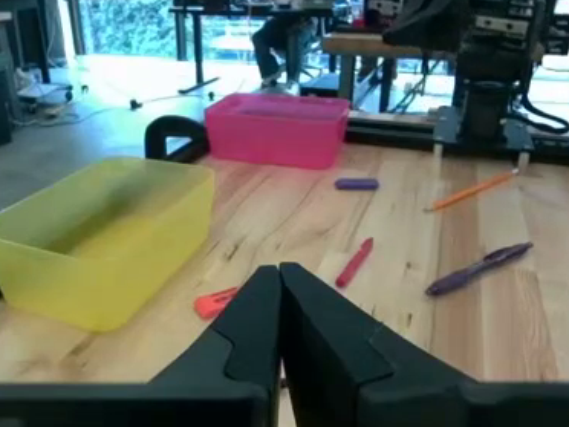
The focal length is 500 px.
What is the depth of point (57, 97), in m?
4.010
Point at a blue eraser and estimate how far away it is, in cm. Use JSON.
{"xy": [344, 184], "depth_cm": 59.2}
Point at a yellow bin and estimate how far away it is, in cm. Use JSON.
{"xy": [91, 242], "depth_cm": 47.5}
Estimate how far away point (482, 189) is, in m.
0.578
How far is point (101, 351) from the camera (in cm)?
34.1
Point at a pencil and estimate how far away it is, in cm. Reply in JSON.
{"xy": [502, 178], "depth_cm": 60.0}
